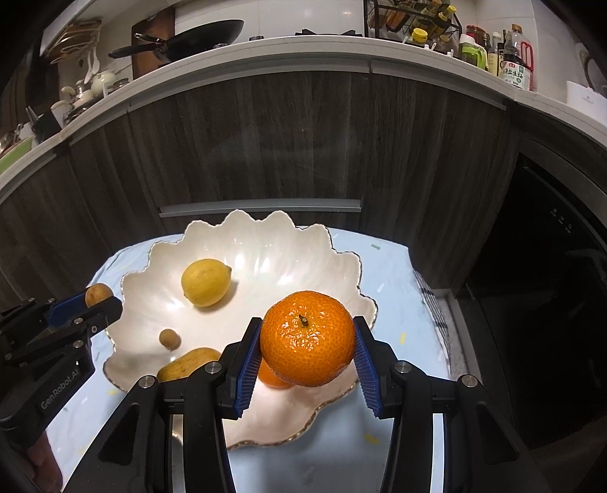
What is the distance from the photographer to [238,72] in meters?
0.346

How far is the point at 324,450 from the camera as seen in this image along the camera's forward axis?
0.513ft

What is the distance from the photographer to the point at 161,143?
1.481 ft

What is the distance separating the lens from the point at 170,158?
48.1cm

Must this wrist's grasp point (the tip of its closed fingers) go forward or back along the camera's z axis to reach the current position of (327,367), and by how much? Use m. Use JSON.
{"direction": "back", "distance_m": 0.041}

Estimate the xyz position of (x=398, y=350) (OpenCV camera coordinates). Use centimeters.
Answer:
(9.5, 9.3, 22.1)

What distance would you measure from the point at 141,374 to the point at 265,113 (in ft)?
1.632

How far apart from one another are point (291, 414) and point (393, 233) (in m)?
0.557

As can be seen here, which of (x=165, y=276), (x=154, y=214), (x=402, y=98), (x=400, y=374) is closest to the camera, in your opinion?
(x=400, y=374)

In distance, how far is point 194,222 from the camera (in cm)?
29.2

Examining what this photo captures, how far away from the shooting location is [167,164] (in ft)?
1.615

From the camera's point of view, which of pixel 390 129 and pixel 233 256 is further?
pixel 390 129

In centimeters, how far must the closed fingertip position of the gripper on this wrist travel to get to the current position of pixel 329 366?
4.2

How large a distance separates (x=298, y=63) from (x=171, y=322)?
0.494 meters

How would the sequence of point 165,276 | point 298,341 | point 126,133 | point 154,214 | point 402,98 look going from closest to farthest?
point 298,341 → point 165,276 → point 402,98 → point 126,133 → point 154,214

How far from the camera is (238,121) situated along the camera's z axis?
0.428 m

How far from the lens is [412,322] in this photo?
0.790ft

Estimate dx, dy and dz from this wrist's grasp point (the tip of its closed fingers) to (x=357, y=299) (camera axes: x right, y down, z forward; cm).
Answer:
(4.6, -0.1, 8.4)

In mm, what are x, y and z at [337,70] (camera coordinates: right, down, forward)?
(58, -374, 343)

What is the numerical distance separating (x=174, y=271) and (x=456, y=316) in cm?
86.5

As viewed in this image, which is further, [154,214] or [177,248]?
[154,214]

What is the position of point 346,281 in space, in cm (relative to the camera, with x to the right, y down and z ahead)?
(4.0, 2.0, 23.6)

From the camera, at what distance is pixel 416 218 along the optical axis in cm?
57.3

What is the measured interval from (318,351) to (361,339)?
19 mm

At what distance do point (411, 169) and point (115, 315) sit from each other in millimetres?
583

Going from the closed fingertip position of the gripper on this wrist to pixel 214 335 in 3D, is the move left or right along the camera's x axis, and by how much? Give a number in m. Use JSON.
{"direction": "left", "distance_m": 0.106}

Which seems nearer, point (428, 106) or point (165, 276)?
point (165, 276)
